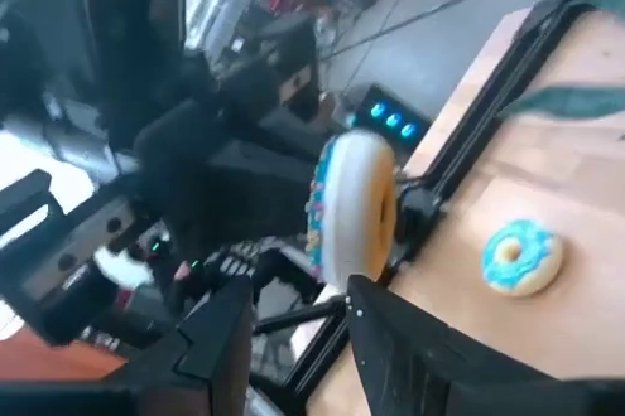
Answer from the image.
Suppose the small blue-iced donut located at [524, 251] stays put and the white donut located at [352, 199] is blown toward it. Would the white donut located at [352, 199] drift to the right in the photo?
yes

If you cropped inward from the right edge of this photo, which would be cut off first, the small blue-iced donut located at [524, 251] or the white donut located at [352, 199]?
the small blue-iced donut

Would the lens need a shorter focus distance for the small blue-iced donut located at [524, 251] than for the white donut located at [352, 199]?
no

